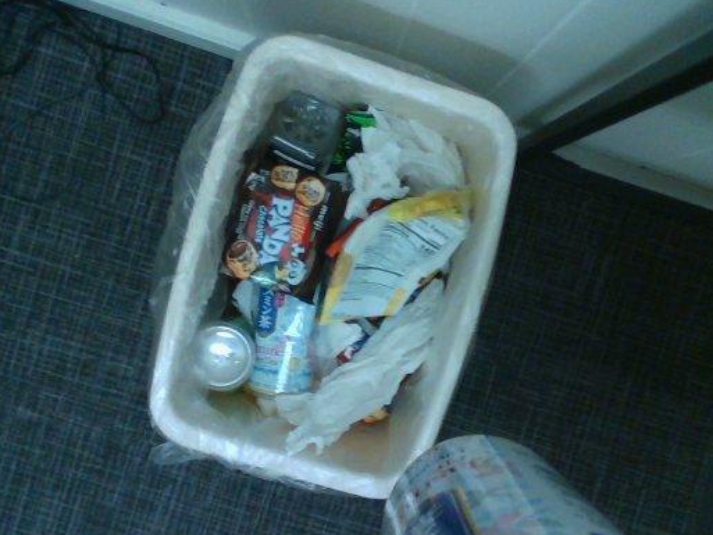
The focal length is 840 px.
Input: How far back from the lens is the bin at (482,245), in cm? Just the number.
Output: 57.4
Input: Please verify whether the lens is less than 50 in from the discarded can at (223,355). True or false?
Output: True
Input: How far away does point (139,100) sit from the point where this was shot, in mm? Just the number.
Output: 773
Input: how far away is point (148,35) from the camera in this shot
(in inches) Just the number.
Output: 30.4
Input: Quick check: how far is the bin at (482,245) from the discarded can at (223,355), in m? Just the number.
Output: 0.210
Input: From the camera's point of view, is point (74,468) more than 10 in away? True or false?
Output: True
